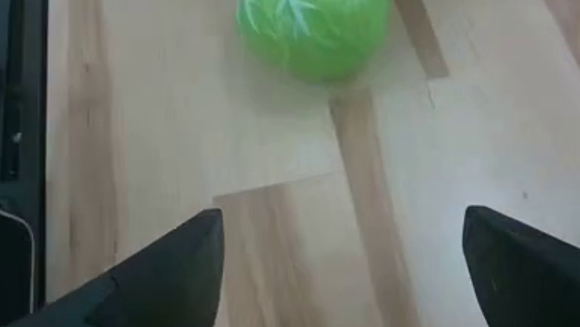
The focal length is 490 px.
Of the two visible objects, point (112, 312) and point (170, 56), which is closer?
point (112, 312)

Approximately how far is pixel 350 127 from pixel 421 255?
46mm

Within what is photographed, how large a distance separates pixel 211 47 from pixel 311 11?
54 millimetres

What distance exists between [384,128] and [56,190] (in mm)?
108

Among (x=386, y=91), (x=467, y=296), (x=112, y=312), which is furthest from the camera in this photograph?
(x=386, y=91)

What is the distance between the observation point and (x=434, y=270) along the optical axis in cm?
14.2

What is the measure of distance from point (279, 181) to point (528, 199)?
0.250 feet

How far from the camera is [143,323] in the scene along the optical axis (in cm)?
6.6

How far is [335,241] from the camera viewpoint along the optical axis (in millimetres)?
147

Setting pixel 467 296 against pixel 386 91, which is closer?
pixel 467 296

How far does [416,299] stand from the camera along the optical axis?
0.14 m

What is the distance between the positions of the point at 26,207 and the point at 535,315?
0.14 meters

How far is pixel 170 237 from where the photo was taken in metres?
0.09

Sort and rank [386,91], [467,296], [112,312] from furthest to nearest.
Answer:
[386,91] → [467,296] → [112,312]

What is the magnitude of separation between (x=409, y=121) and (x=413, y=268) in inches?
1.87

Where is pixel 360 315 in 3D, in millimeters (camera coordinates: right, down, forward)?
(20, 43, 139)

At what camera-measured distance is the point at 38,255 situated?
0.15 m

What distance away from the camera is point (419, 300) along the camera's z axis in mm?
140

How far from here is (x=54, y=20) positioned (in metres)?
0.18

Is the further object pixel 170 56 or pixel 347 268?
pixel 170 56

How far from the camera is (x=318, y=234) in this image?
14.8cm

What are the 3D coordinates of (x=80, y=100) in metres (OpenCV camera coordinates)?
(-0.073, -0.022, 0.170)

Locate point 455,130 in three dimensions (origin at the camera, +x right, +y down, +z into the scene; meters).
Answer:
(0.054, -0.011, 0.157)
